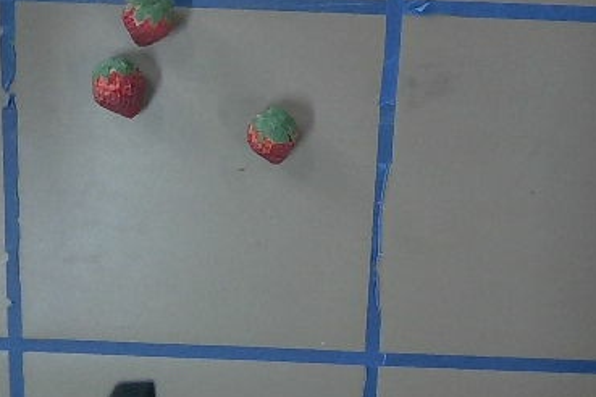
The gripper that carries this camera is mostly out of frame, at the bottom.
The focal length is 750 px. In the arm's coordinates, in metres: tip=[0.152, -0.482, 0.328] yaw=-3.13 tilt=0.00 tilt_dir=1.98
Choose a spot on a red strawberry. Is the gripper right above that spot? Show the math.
Red strawberry: at (118, 83)
Spot straight below the gripper: (347, 158)
Gap right in the picture ≈ -0.138 m
Gap up in the picture ≈ 0.055 m
Picture right, in the arm's axes = (cos(yaw), sin(yaw)) = (cos(-3.13), sin(-3.13)) = (-1.000, -0.012)
Picture up, in the arm's axes = (-sin(yaw), cos(yaw)) = (0.012, -1.000)
Move = gap right · picture right + gap up · picture up = -0.138 · (-1.000, -0.012) + 0.055 · (0.012, -1.000) = (0.139, -0.053) m
New position = tip + move = (0.152, -0.482) + (0.139, -0.053) = (0.291, -0.535) m
Length of the move = √(0.139² + (-0.053)²) = 0.149 m
Lined up (within 0.02 m)? 0.149 ≥ 0.02, so no
